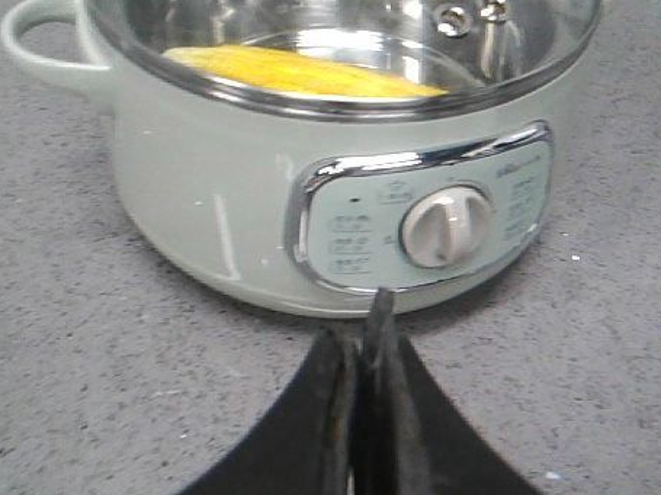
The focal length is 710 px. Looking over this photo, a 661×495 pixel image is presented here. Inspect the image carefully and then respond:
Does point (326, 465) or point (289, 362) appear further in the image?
point (289, 362)

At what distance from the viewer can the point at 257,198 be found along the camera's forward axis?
285 mm

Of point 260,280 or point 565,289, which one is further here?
point 565,289

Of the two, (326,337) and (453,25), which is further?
(453,25)

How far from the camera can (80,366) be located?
33.9 centimetres

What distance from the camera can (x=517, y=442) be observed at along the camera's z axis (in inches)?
12.37

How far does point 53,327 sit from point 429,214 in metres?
0.195

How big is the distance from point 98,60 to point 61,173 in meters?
0.149

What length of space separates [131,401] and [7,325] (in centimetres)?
7.8

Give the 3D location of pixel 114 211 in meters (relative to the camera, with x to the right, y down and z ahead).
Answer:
(-0.122, -0.021, 0.412)

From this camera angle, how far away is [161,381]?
333 mm

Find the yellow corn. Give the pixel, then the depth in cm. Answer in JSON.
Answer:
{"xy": [297, 68], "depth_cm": 34.8}

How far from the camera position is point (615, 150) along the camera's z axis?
0.464 meters

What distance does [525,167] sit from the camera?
289 millimetres

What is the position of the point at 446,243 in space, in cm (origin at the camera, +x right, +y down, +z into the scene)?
(4.6, -0.2, 28.0)

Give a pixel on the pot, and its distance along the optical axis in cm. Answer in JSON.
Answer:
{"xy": [195, 183], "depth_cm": 29.6}

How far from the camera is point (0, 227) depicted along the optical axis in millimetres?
401

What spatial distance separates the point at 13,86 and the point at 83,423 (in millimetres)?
278

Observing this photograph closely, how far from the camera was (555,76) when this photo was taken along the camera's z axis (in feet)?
0.927
